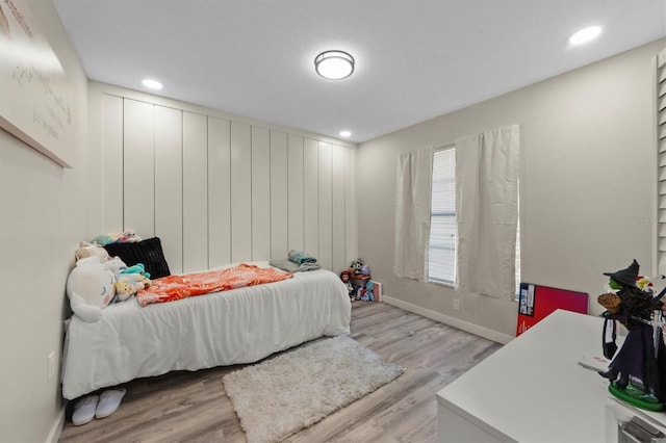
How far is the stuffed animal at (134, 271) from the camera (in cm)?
231.4
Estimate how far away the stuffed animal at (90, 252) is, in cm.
210.7
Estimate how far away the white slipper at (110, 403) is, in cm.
182.6
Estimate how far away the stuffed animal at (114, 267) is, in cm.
219.4
